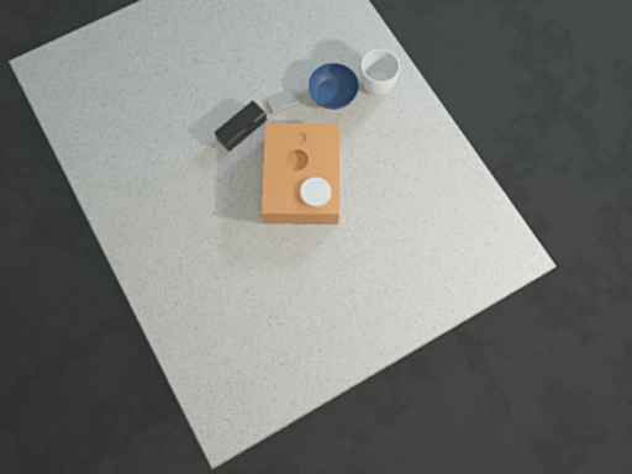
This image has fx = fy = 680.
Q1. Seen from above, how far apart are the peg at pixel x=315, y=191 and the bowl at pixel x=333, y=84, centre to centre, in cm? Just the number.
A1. 19

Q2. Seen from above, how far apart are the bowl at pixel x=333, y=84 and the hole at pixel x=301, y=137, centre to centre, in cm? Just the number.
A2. 11

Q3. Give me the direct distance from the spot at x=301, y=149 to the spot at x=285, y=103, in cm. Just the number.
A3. 11

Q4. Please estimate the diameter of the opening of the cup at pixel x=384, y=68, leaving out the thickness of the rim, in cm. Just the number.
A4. 6

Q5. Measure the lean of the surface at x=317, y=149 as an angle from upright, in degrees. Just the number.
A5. 90

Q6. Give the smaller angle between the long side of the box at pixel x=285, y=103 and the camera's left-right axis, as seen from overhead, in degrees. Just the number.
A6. 24

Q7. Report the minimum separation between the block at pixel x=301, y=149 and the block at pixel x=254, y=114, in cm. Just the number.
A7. 2

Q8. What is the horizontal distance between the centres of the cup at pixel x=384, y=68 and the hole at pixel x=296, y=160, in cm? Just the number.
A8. 20

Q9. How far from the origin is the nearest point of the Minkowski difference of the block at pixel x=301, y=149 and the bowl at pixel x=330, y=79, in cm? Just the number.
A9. 4

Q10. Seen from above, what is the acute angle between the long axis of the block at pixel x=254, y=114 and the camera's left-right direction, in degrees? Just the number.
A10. 44

